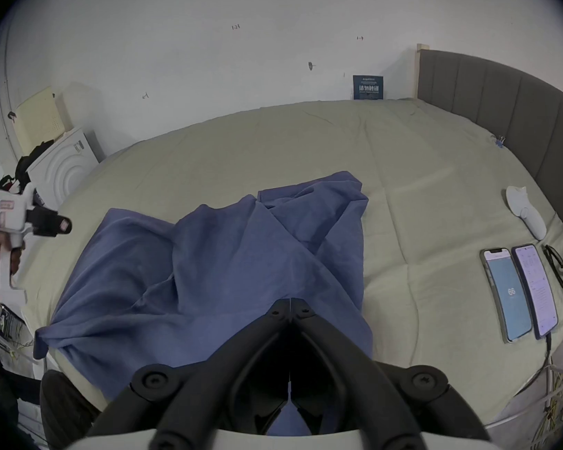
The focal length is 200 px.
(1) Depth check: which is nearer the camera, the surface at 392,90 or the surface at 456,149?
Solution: surface at 456,149
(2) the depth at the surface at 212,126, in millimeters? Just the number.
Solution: 731
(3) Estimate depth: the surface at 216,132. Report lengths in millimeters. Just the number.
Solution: 646
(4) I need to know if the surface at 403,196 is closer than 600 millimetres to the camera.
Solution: Yes
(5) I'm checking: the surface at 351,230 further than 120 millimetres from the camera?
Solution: Yes
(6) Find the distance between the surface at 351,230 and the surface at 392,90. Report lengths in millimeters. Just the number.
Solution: 1081
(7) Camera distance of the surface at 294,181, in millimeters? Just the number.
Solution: 343
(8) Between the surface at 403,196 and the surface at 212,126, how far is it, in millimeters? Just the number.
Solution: 764
